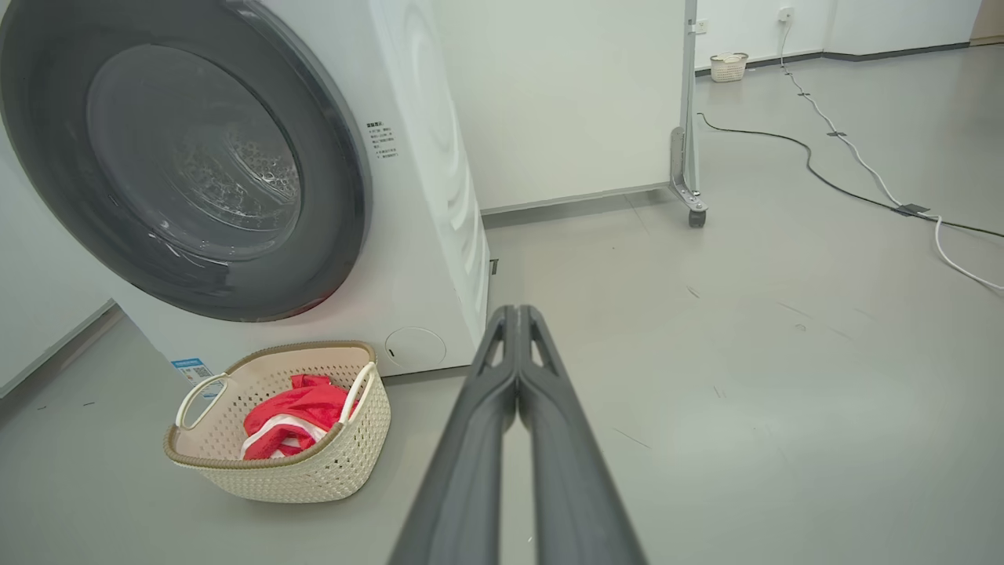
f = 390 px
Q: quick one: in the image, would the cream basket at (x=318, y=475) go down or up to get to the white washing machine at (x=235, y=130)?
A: up
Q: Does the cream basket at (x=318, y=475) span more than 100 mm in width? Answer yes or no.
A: yes
